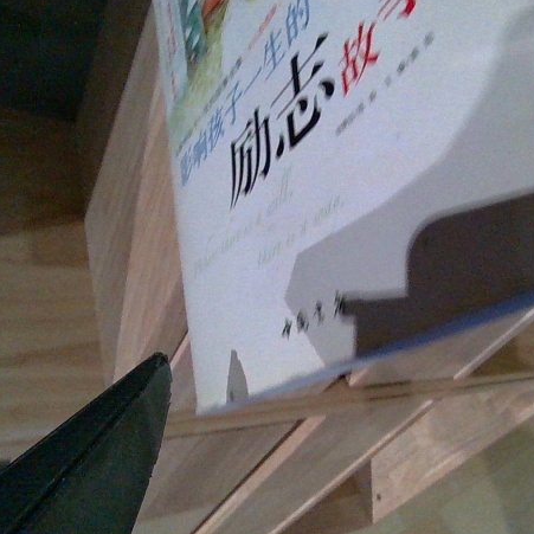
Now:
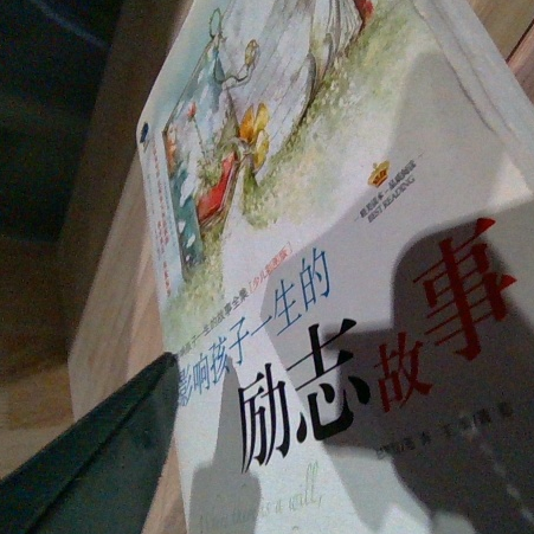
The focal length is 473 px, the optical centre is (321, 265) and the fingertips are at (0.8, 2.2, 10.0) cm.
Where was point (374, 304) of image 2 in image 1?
[342, 12]
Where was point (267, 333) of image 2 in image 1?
[257, 84]
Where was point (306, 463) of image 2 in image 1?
[281, 172]
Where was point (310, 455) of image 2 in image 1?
[285, 163]
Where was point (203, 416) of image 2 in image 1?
[200, 183]
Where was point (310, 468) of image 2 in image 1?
[285, 173]
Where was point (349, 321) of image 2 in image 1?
[322, 36]
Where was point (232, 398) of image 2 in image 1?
[225, 154]
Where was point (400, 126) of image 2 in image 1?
out of view
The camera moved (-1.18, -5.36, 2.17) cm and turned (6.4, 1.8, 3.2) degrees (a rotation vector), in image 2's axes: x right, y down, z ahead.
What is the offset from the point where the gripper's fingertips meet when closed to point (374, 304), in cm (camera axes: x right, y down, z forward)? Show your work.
Same point in image 1: (342, 12)
Lens distortion: small
Without the rotation = (342, 12) rotated by (-6.4, -1.8, -3.2) degrees = (314, 76)
Shift in y = 76 - 304 = -228 px
Pixels from centre = 76 - 265 = -189 px
Depth = (focal length * move down - pixels from centre * move ahead) / shift = (473 * (-5.36) - (-189) * 2.17) / (-228) = (-2535.28 - (-410.13)) / (-228) = -2125.15 / (-228) = 9.3 cm
Right of the camera = (x - centre x) * depth / focal length = (374 - 321) * 9.3 / 473 = 1.0 cm
Down from the camera = (y - centre y) * depth / focal length = (304 - 265) * 9.3 / 473 = 0.8 cm
Offset = (right, down, depth) - fingertips = (1.0, 0.8, 9.3) - (0.8, 2.2, 10.0) = (0.2, -1.4, -0.7) cm
If I closed now, would that point be between the fingertips? maybe
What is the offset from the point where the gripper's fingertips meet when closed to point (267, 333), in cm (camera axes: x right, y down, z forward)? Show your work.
Same point in image 1: (257, 84)
Lens distortion: small
Without the rotation = (257, 84) rotated by (-6.4, -1.8, -3.2) degrees = (236, 146)
Shift in y = 146 - 333 = -187 px
Pixels from centre = 146 - 265 = -119 px
Depth = (focal length * move down - pixels from centre * move ahead) / shift = (473 * (-5.36) - (-119) * 2.17) / (-187) = (-2535.28 - (-258.23)) / (-187) = -2277.05 / (-187) = 12.2 cm
Right of the camera = (x - centre x) * depth / focal length = (267 - 321) * 12.2 / 473 = -1.4 cm
Down from the camera = (y - centre y) * depth / focal length = (333 - 265) * 12.2 / 473 = 1.8 cm
Offset = (right, down, depth) - fingertips = (-1.4, 1.8, 12.2) - (0.8, 2.2, 10.0) = (-2.2, -0.4, 2.2) cm
If I closed now, would that point be between the fingertips? no
